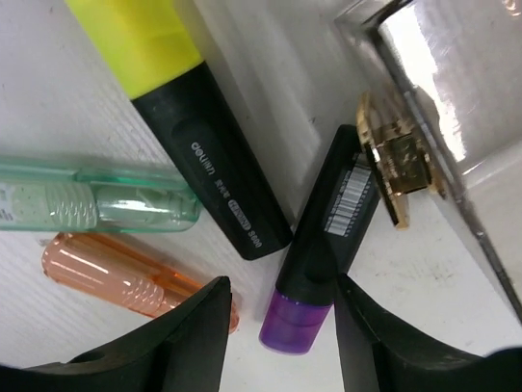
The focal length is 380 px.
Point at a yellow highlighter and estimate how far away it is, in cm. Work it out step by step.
Location: (193, 135)
Edges: (156, 136), (221, 93)
Apparent size = √((221 − 156)² + (136 − 93)²) = 78 px
Actual size ≈ 2.5 cm
Distance = focal length × actual size / apparent size = 380 × 2.5 / 78 = 12.2 cm
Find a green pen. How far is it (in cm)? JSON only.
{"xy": [91, 197], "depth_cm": 13.7}
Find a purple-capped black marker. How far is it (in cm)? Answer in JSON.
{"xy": [323, 241], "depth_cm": 14.7}
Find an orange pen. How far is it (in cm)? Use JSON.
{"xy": [130, 279], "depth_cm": 15.7}
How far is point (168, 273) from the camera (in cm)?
16.4
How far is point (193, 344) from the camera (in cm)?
9.5
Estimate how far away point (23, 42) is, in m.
0.120
